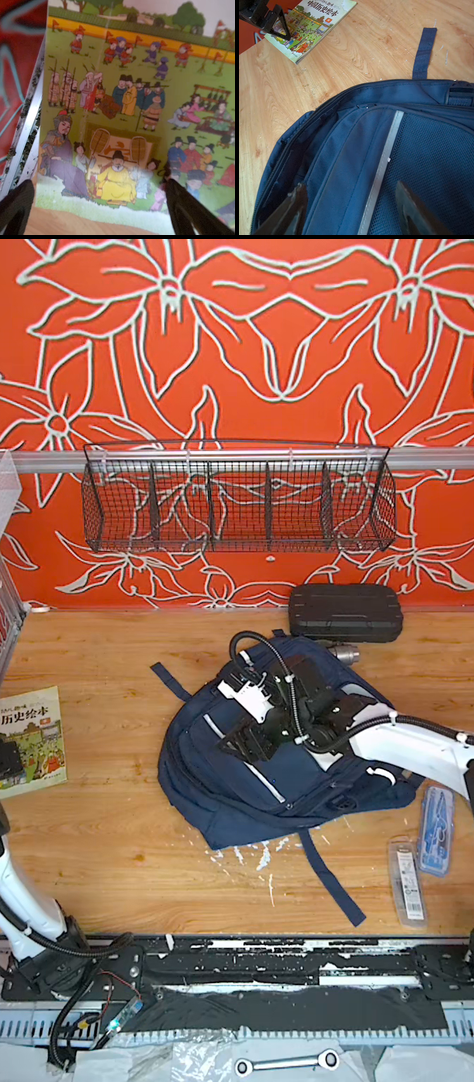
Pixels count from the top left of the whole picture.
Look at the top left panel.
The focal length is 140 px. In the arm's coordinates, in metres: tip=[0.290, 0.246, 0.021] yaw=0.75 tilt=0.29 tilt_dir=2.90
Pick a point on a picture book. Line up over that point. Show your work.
Picture book: at (132, 97)
Where the gripper would land: (98, 181)
Error right in the image ≈ 0.021 m
Error up in the image ≈ 0.058 m
Image right, in the arm's axes = (cos(yaw), sin(yaw)) = (cos(0.75), sin(0.75)) = (0.732, 0.682)
Image up, in the arm's axes = (-sin(yaw), cos(yaw)) = (-0.682, 0.732)
Move = error right · image right + error up · image up = 0.021 · (0.732, 0.682) + 0.058 · (-0.682, 0.732) = (-0.024, 0.057) m
New position = tip + move = (0.290, 0.246) + (-0.024, 0.057) = (0.266, 0.303) m
Distance to move = √((-0.024)² + 0.057²) = 0.062 m
Already lined up (within 0.02 m)? 0.062 ≥ 0.02, so no
